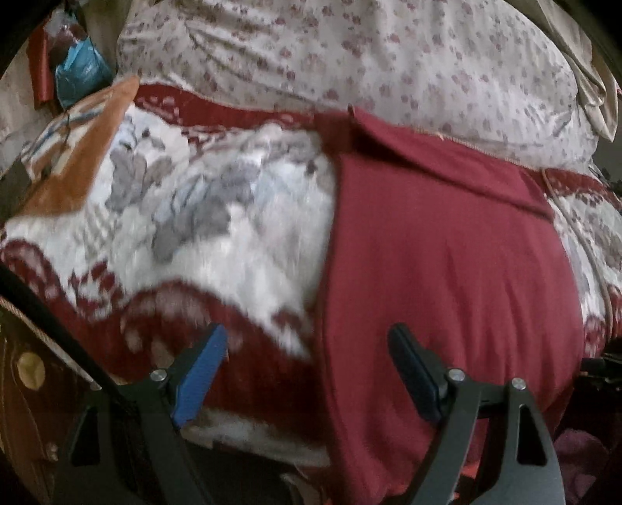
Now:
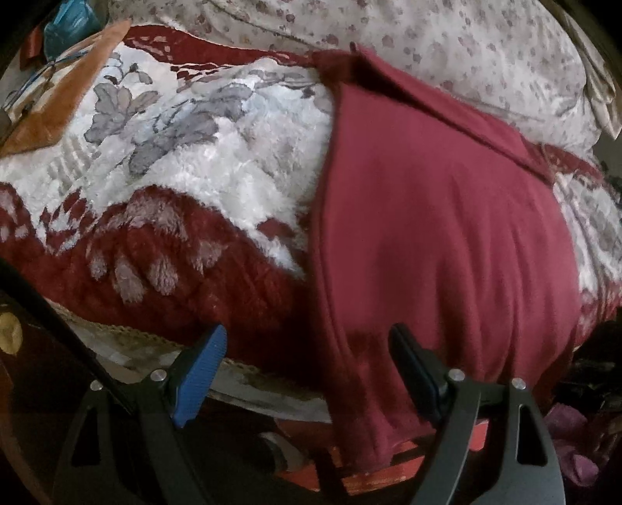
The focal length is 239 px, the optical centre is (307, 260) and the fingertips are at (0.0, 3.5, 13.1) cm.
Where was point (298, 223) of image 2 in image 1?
[305, 311]
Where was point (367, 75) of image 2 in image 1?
[366, 144]
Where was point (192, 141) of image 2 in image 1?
[209, 231]
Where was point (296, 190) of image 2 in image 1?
[303, 279]
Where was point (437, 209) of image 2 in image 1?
[430, 285]
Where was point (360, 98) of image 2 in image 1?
[360, 171]
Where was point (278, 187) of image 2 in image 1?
[287, 277]
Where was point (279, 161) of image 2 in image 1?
[287, 251]
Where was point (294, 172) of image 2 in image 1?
[300, 262]
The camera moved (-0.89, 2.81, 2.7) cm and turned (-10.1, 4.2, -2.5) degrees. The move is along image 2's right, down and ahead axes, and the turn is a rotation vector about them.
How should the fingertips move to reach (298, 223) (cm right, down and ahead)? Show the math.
Same point in image 1: (305, 311)
Lens distortion: small
Without the rotation = (305, 311) rotated by (10.1, -4.2, 2.5) degrees = (286, 268)
Shift in y = 268 - 223 = 45 px
Pixels from centre = 268 - 260 = 8 px
Depth = (focal length · move down - pixels from centre · move ahead) / shift = (239 · 2.81 - 8 · 2.7) / 45 = (671.59 - 21.6) / 45 = 649.99 / 45 = 14.4 cm
Right of the camera = (x - centre x) · depth / focal length = (298 - 307) · 14.4 / 239 = -0.5 cm
Down from the camera = (y - centre y) · depth / focal length = (223 - 260) · 14.4 / 239 = -2.2 cm
Offset = (right, down, depth) - fingertips = (-0.5, -2.2, 14.4) - (0.0, 3.5, 13.1) = (-0.5, -5.7, 1.3) cm
Is that point where the fingertips would close? no
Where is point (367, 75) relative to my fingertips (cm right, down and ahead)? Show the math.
Same point in image 1: (366, 144)
Lens distortion: too large to triangulate
Depth ≈ 19.8 cm
Right of the camera ≈ 6.6 cm
Down from the camera ≈ -20.2 cm
Offset = (right, down, depth) - fingertips = (6.6, -20.2, 19.8) - (0.0, 3.5, 13.1) = (6.6, -23.7, 6.7) cm
Is that point where the fingertips would close? no
